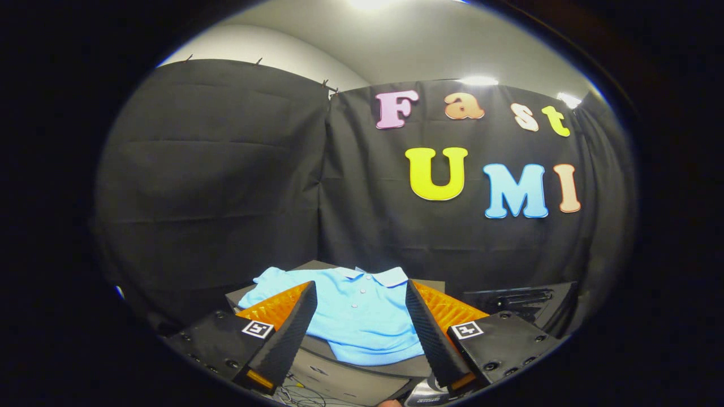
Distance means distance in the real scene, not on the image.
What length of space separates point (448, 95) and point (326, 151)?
2.812ft

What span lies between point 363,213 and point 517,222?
818 mm

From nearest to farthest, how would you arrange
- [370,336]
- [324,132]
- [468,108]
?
[370,336], [468,108], [324,132]

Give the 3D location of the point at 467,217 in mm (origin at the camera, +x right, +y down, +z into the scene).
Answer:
(493, 34, 820)

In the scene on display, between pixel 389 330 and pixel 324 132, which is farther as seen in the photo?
pixel 324 132

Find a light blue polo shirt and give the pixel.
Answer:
(356,311)

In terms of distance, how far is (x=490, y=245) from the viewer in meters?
0.755

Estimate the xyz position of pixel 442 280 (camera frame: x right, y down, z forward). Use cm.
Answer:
(39.6, 41.8, 85.6)

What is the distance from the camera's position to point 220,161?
0.539 metres

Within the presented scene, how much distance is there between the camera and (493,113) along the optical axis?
0.720 m

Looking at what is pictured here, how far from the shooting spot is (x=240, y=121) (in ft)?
1.873

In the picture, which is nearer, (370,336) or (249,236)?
(370,336)

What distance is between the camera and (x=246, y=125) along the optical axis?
1.979 ft

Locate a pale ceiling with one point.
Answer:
(408, 40)

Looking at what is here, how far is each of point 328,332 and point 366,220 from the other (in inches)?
31.58

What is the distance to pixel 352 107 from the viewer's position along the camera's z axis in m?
0.999

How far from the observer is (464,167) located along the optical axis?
830 mm

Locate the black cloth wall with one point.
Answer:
(226, 186)

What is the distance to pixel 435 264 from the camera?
0.879m

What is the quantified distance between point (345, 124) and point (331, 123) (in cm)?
9.2
